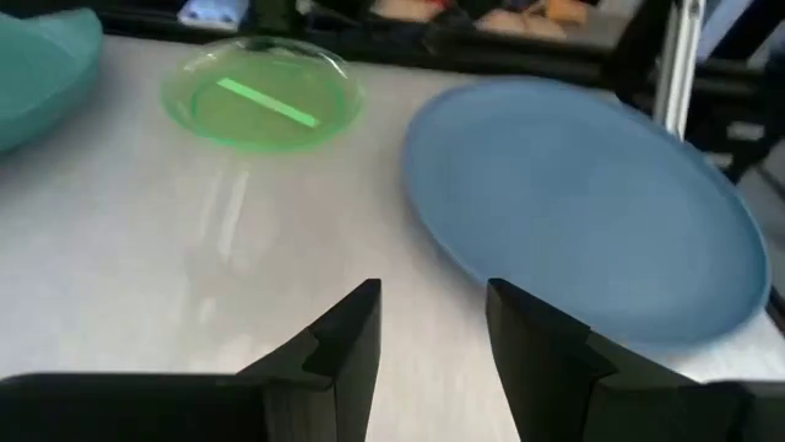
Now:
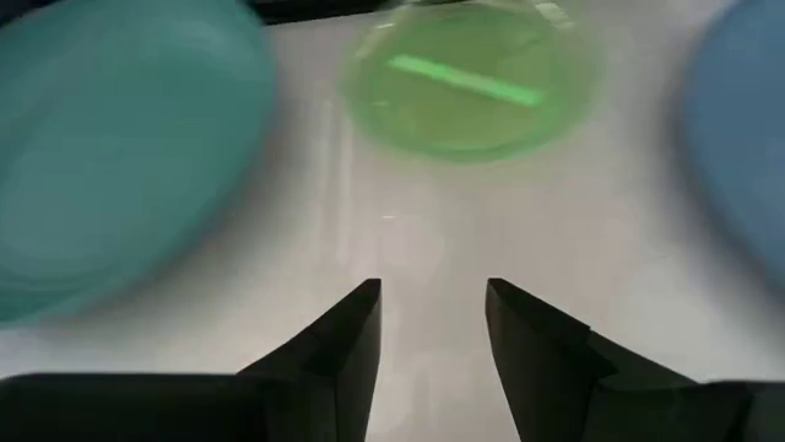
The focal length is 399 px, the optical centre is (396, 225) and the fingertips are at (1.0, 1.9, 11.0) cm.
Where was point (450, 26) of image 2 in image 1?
[267, 68]
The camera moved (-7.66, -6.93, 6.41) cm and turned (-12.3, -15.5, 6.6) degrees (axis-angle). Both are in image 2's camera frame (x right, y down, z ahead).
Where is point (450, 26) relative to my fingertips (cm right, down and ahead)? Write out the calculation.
In image 1: (267, 68)
Lens distortion: small
Without the rotation = (267, 68) rotated by (12.3, 15.5, -6.6) degrees = (349, -18)
Disparity in x = 349 − 450 = -101 px
Pixels from centre = 349 − 396 = -47 px
Depth = (focal length × move right − pixels from centre × move ahead) / disparity = (399 × (-7.66) − (-47) × 6.41) / (-101) = (-3056.34 − (-301.27)) / (-101) = -2755.07 / (-101) = 27.3 cm
Right of the camera = (x − centre x) × depth / focal length = (450 − 396) × 27.3 / 399 = 3.7 cm
Down from the camera = (y − centre y) × depth / focal length = (26 − 225) × 27.3 / 399 = -13.6 cm
Offset = (right, down, depth) − fingertips = (3.7, -13.6, 27.3) − (1.0, 1.9, 11.0) = (2.7, -15.5, 16.3) cm
Between the fingers? no
